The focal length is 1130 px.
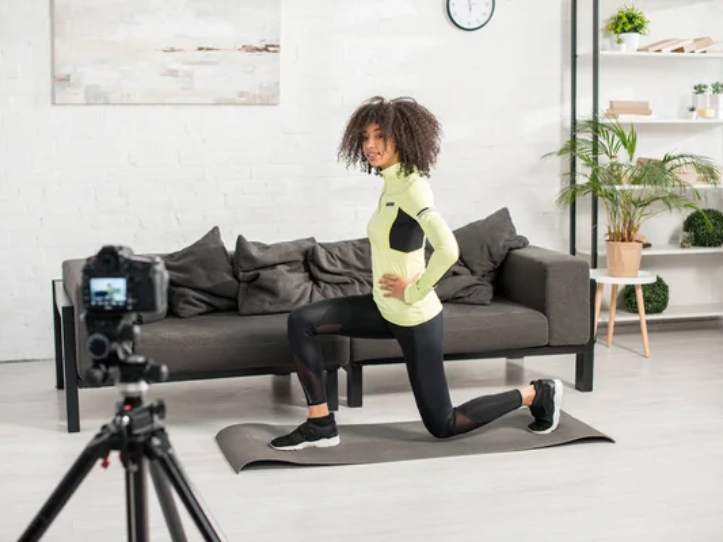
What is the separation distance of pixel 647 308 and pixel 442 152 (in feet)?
4.69

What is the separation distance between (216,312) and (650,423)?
1.85 meters

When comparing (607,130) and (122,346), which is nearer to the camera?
(122,346)

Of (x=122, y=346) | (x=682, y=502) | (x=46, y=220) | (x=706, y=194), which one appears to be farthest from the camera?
(x=706, y=194)

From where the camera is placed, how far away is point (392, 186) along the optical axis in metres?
3.99

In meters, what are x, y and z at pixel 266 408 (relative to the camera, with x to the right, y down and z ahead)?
(-0.40, 0.58, 4.73)

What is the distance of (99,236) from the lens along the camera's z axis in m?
5.58

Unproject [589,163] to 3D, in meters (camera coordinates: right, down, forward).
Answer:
(1.18, -0.56, 5.83)

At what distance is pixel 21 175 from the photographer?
214 inches

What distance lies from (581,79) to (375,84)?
3.85ft

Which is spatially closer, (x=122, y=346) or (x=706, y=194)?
(x=122, y=346)

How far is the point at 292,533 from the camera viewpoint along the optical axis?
3306mm

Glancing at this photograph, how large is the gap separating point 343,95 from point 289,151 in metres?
0.40

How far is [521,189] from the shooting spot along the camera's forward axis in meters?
6.12

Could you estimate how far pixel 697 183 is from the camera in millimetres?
6111

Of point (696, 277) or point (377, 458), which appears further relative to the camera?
point (696, 277)

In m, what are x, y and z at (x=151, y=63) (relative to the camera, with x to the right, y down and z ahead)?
(-1.03, -1.02, 5.50)

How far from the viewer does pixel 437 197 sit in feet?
19.7

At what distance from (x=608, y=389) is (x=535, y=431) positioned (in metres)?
0.87

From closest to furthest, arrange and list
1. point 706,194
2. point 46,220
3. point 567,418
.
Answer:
point 567,418 < point 46,220 < point 706,194

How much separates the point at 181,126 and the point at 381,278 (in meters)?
2.00

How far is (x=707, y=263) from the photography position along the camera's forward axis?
21.6 feet

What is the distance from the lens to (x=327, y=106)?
5780 millimetres
